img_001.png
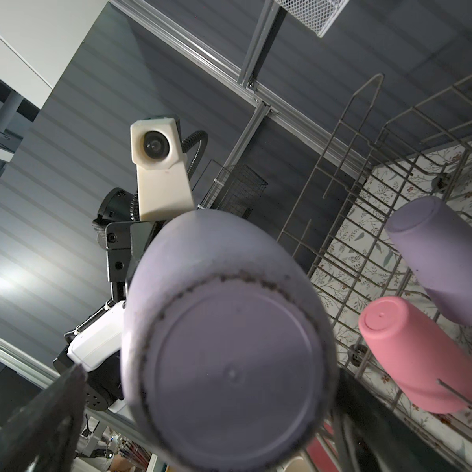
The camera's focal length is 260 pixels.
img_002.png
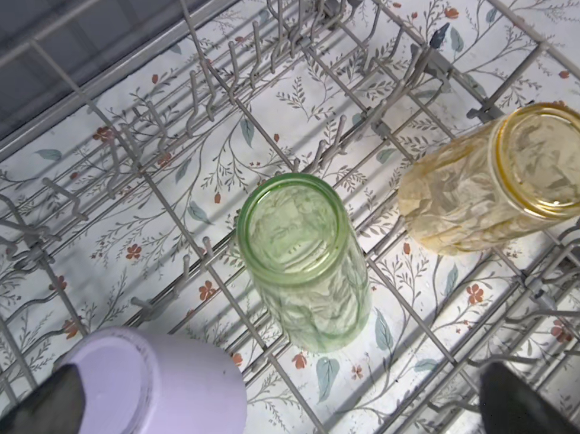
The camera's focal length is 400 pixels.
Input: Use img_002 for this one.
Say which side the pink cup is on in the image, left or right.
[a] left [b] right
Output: a
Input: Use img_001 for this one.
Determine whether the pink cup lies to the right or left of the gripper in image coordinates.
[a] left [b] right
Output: b
